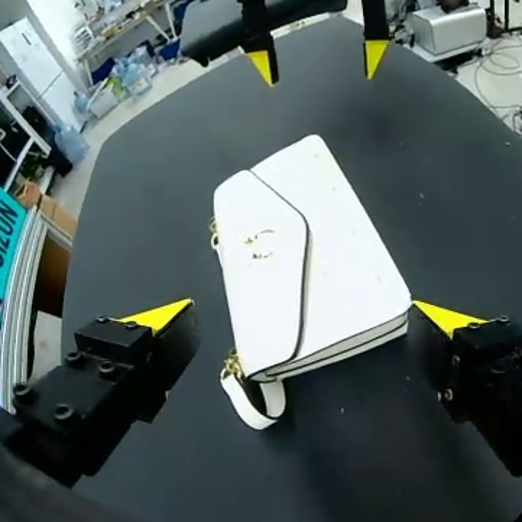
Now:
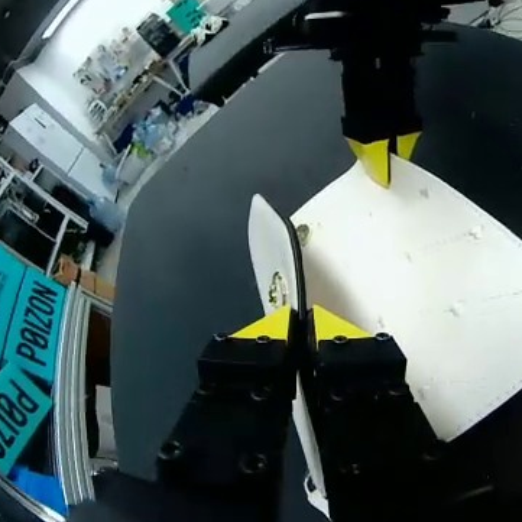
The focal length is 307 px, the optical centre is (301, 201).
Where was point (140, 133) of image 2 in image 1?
[120, 69]
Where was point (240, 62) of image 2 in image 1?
[232, 32]
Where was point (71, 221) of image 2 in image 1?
[35, 144]
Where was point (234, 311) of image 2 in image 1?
[181, 253]
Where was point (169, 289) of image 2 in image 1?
[130, 227]
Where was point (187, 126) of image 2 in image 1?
[166, 73]
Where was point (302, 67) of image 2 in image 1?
[284, 58]
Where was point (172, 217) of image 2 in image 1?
[141, 165]
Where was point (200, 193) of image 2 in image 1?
[170, 149]
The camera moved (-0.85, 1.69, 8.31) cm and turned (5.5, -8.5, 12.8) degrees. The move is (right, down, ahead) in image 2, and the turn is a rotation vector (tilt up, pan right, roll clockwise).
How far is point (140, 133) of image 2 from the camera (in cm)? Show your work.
Same point in image 1: (120, 69)
Lens distortion: too large to triangulate
Depth ≈ 344.9 cm
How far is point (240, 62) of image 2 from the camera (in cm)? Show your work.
Same point in image 1: (232, 32)
Lens distortion: too large to triangulate
Depth ≈ 93.7 cm
